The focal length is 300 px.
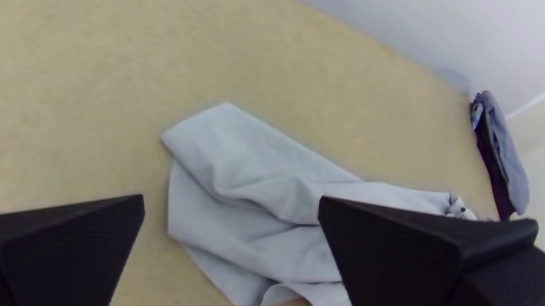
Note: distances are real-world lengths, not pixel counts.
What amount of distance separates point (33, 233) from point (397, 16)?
0.654 meters

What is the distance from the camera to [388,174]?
38.1 centimetres

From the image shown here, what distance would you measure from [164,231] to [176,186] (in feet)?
0.129

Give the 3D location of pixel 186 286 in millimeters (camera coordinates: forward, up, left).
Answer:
(216, -111, 66)

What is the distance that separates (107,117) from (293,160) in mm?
184

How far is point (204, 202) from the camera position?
24.7 centimetres

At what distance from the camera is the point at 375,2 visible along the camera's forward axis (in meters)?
0.502

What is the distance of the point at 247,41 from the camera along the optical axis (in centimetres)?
33.3

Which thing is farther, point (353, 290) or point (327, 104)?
point (327, 104)

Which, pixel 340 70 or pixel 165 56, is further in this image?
pixel 340 70

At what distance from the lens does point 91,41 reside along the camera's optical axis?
0.236 meters

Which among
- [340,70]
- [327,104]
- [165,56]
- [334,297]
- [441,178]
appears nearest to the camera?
[334,297]

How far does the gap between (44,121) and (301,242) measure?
0.848 ft

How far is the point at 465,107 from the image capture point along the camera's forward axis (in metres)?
0.638

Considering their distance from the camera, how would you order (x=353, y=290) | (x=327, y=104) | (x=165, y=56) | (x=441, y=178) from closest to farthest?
(x=353, y=290) → (x=165, y=56) → (x=327, y=104) → (x=441, y=178)

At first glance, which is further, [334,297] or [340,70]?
[340,70]

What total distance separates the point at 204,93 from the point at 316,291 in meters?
0.214

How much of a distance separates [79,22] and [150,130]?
14.5cm

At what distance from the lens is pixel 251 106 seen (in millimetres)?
304

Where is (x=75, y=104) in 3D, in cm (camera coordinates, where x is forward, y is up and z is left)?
(21.3, 4.0, 17.0)

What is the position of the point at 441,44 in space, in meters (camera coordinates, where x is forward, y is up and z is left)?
(0.608, 0.251, -0.429)

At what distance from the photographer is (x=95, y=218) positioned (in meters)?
0.067

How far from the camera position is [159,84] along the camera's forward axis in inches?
10.23
